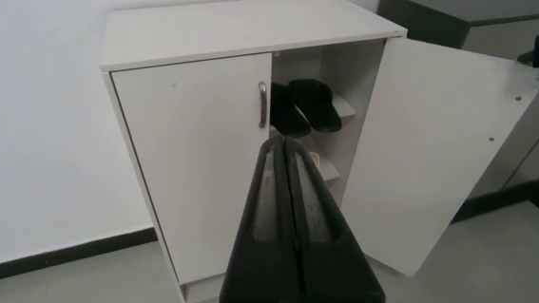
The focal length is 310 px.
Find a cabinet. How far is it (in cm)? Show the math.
Pixel: (240, 28)
Endpoints: (131, 160), (524, 109)
Size in the image = √((524 - 131)² + (160 - 109)²) = 396 px
Physical size ≈ 63.9 cm
Distance = focal length × physical size / size in the image = 310 × 63.9 / 396 = 50.0 cm
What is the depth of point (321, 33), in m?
0.491
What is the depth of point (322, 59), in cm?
79.9
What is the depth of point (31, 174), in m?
0.750
